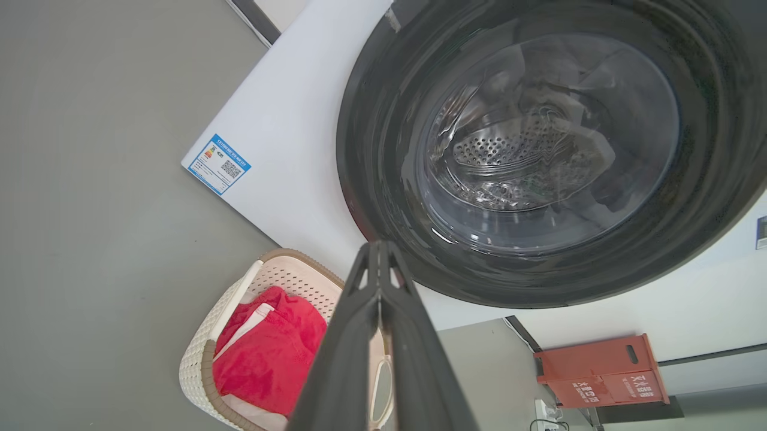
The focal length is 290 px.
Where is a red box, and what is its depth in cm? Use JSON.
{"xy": [602, 371], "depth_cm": 105.1}
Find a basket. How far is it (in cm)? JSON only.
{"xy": [269, 281], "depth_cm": 47.0}
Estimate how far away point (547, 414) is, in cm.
110.9
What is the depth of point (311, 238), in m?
0.553
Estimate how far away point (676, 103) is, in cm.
28.3
